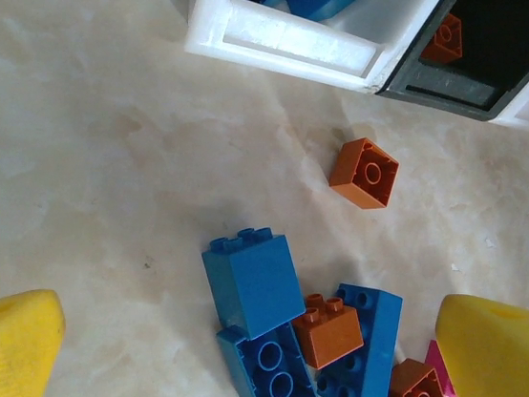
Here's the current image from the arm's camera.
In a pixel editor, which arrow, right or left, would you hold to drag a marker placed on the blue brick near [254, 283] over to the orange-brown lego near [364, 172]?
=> right
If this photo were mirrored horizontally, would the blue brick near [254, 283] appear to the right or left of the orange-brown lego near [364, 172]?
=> right
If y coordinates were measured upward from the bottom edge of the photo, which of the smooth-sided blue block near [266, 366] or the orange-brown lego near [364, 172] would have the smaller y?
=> the smooth-sided blue block
